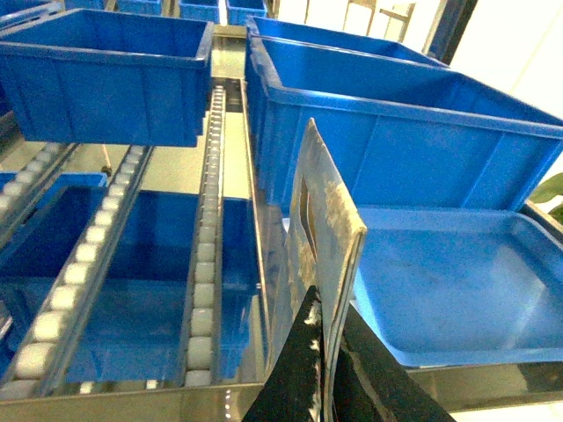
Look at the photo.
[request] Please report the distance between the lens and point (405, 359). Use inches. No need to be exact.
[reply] Approximately 13 inches
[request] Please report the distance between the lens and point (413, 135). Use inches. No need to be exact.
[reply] Approximately 19 inches
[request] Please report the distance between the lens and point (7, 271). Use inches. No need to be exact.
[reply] Approximately 25 inches
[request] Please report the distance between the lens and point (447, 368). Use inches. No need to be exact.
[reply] Approximately 14 inches
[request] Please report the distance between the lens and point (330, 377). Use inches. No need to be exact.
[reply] Approximately 3 inches
